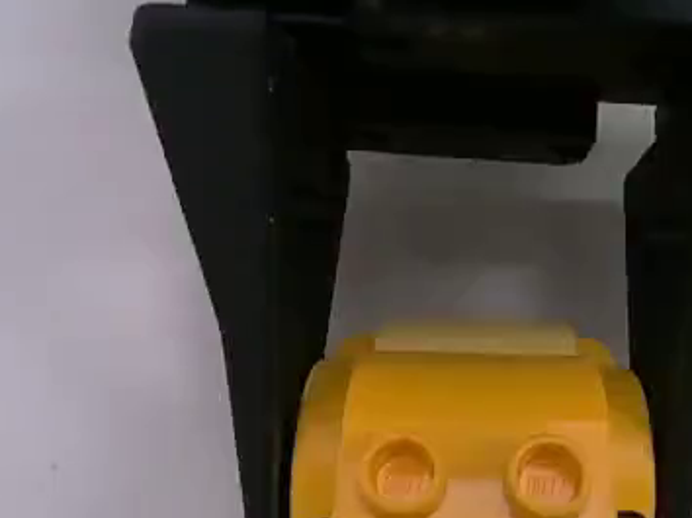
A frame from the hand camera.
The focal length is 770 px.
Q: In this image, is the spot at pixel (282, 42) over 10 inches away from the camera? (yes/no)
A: no
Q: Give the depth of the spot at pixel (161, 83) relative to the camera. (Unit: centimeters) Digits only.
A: 10.1
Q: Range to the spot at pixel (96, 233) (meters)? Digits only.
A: 0.177
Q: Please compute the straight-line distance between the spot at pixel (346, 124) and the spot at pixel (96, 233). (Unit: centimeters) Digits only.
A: 7.3
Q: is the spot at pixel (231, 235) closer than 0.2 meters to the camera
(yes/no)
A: yes
